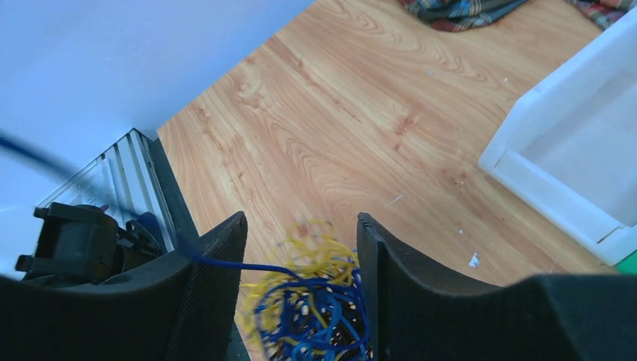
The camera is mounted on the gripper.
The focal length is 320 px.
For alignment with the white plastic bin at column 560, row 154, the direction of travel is right.
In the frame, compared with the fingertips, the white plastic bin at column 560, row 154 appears higher.
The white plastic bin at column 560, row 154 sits 29.6 cm from the camera.
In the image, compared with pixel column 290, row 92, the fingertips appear lower.
